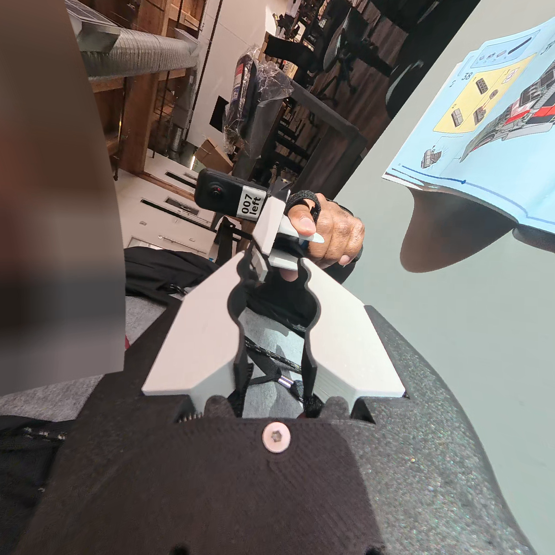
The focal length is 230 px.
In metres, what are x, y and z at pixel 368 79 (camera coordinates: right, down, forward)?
(0.921, -1.998, 2.344)

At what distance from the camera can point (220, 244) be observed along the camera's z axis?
5.722 ft

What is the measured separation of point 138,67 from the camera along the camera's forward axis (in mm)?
3199

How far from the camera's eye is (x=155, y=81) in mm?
4499

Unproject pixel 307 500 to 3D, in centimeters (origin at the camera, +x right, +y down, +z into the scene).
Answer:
(0.6, 4.0, 4.2)

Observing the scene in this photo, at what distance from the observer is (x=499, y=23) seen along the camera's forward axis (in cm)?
21.7

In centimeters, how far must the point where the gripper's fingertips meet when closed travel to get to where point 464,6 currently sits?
106.7

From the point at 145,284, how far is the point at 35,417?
5.72 inches

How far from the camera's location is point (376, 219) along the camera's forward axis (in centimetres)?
28.5

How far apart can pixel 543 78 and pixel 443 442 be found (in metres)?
0.217

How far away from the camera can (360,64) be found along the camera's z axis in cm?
266.0

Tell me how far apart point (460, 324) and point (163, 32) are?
6222mm

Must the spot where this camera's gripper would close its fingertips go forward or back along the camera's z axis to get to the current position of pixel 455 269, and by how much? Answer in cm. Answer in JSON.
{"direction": "forward", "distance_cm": 2.8}

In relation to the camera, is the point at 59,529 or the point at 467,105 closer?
the point at 59,529

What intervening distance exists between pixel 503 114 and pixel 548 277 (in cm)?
11.6

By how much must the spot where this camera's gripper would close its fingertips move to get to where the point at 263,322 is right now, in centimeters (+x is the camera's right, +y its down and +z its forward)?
(-1.7, 7.3, 15.3)

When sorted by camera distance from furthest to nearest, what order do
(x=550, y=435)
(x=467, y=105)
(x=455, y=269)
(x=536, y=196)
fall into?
(x=467, y=105), (x=455, y=269), (x=536, y=196), (x=550, y=435)

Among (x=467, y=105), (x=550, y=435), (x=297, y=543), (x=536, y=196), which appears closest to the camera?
(x=297, y=543)

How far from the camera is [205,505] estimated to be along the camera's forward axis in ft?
0.135

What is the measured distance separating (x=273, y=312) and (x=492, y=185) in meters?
0.252

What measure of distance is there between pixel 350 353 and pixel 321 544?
0.146 feet

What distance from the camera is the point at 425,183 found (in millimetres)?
227

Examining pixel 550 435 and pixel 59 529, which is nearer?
pixel 59 529

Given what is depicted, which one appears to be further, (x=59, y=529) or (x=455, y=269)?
(x=455, y=269)

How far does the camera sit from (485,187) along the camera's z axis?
0.494 ft

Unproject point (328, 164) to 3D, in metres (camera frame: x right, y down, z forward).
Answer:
(0.419, -0.930, 1.923)

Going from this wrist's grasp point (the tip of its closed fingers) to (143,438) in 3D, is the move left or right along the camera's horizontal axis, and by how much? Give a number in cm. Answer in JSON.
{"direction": "left", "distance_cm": 2.9}
